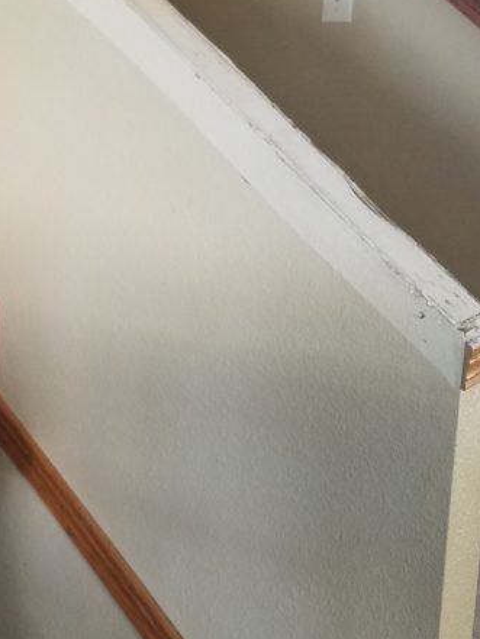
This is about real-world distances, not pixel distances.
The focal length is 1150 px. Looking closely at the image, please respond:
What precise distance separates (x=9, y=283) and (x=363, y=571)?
2.11 ft

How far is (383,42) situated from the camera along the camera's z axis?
2.64m

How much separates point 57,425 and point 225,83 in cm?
56

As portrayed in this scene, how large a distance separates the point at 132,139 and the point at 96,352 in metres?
0.31

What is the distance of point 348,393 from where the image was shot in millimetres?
1406

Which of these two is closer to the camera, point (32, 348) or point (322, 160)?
point (322, 160)

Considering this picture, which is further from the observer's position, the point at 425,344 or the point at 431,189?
the point at 431,189

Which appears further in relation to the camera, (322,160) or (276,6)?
(276,6)

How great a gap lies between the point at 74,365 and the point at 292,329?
0.36 meters

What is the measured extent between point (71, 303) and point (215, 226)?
27 cm

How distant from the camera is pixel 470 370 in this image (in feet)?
4.32

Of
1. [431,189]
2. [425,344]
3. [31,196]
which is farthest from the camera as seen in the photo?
[431,189]

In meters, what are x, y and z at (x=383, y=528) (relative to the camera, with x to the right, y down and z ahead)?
(0.17, 0.25, 1.42)

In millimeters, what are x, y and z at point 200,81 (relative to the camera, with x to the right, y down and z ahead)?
(-49, -293, 1420)

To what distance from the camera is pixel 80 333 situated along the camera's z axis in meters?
1.61

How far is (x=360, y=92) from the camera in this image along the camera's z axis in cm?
269

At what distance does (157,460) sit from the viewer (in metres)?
1.58

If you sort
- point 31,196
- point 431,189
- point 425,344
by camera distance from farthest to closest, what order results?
point 431,189
point 31,196
point 425,344

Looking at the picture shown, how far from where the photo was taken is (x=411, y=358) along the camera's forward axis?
135cm

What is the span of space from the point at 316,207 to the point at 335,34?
1.43 metres

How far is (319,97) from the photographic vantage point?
2.74m

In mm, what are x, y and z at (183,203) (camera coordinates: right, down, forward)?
(-73, -149, 1476)

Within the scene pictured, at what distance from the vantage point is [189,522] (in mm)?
1571
